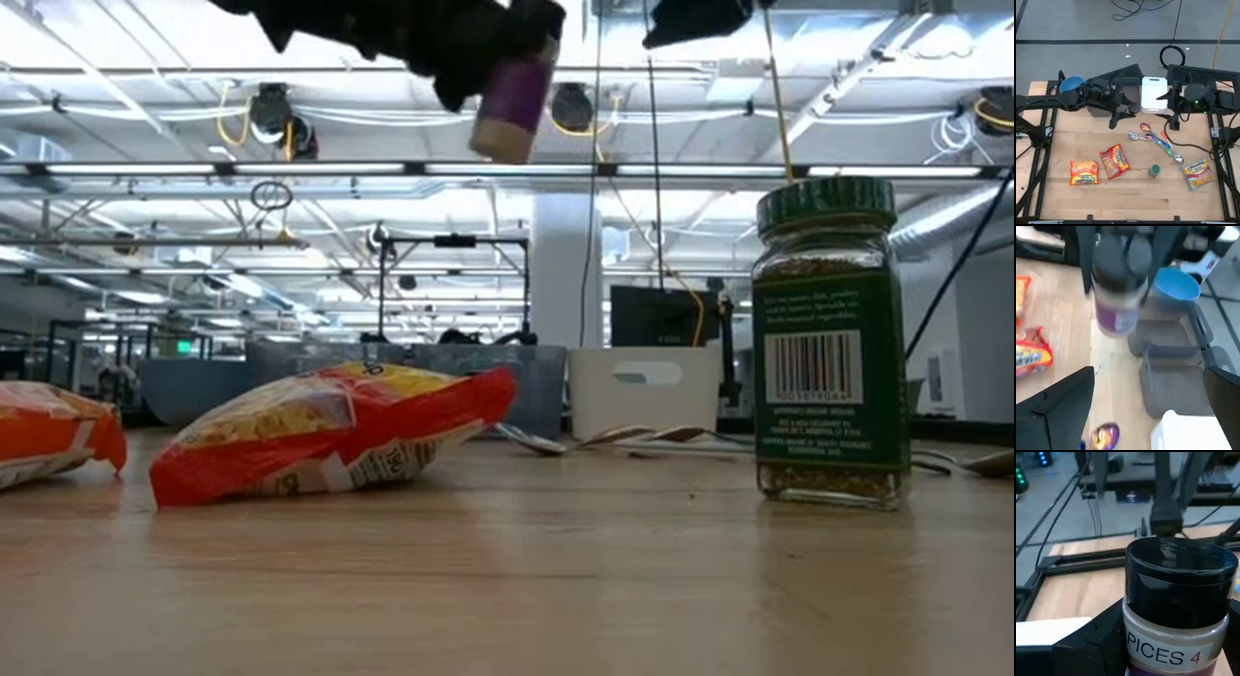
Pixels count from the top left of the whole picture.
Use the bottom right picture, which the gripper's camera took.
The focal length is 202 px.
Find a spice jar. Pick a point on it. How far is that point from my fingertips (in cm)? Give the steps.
Where the fingertips would meet: pixel (1171, 601), depth ≈ 11.0 cm
Spice jar: pixel (1177, 607), depth ≈ 6.7 cm
Ahead = object depth − fingertip depth = 6.7 − 11.0 = -4.3 cm
Right of the fingertips ≈ -0.2 cm
Down from the fingertips ≈ -0.5 cm
Straight-line distance = √(ahead² + right² + down²) = √((-4.3)² + (-0.2)² + (-0.5)²) = 4.3 cm
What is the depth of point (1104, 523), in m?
2.642
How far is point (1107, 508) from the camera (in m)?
3.023
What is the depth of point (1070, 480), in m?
4.053
